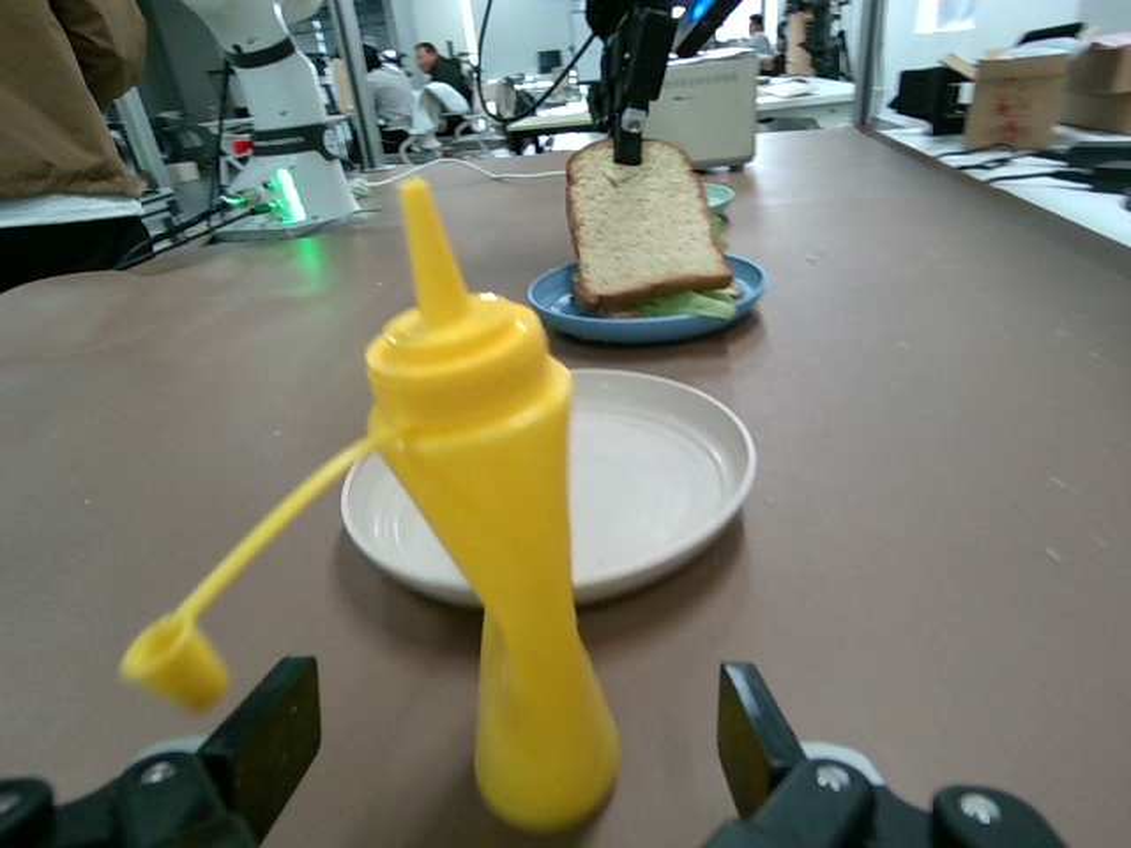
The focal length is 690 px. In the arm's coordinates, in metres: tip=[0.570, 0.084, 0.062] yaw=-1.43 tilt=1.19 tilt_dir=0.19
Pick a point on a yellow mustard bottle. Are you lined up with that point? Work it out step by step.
Yellow mustard bottle: pixel (472, 396)
Spot straight below the gripper: (524, 675)
Offset right in the picture ≈ 0.004 m
Offset up in the picture ≈ -0.014 m, ignoring height (the point only appears above the landing spot because of the viewpoint)
Picture right, in the arm's axes = (cos(yaw), sin(yaw)) = (cos(-1.43), sin(-1.43)) = (0.140, -0.990)
Picture up, in the arm's axes = (-sin(yaw), cos(yaw)) = (0.990, 0.140)
Move = offset right × picture right + offset up × picture up = 0.004 × (0.140, -0.990) + (-0.014) × (0.990, 0.140) = (-0.013, -0.006) m
New position = tip + move = (0.570, 0.084) + (-0.013, -0.006) = (0.557, 0.078) m
Distance to move = √((-0.013)² + (-0.006)²) = 0.014 m
Lined up (within 0.02 m)? 0.014 < 0.02, so yes
